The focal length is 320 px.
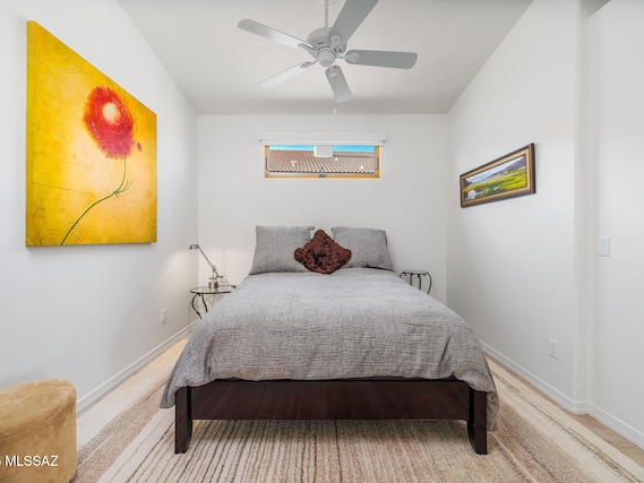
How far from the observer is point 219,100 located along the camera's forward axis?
341cm

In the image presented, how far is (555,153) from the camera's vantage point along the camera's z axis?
201 cm

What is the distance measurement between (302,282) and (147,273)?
125 centimetres

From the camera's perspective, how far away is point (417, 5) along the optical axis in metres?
2.11

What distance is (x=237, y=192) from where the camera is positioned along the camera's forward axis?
3.78 m

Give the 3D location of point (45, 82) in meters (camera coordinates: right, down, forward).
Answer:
(-1.36, -0.79, 1.59)

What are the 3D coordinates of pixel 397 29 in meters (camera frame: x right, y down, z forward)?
(0.55, -1.54, 2.35)

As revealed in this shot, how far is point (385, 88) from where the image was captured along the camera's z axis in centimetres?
318

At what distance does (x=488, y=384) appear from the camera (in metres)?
1.47

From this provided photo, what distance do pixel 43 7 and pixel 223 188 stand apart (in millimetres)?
2242

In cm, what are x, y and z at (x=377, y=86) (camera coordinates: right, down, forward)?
(54, -151, 313)

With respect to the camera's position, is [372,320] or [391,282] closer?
[372,320]

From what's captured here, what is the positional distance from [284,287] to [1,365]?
1.41 metres

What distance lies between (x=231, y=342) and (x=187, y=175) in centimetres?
247

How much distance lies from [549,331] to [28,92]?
318 cm

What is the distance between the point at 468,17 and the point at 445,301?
2790mm

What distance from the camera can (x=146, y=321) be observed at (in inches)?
101

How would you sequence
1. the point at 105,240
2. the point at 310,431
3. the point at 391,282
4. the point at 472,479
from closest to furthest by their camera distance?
the point at 472,479, the point at 310,431, the point at 105,240, the point at 391,282

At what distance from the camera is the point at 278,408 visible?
150 centimetres

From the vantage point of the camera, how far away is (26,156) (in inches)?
59.8

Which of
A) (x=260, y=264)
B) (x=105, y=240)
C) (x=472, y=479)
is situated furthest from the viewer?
(x=260, y=264)

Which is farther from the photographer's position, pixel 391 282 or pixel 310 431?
pixel 391 282

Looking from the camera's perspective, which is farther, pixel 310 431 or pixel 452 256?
pixel 452 256
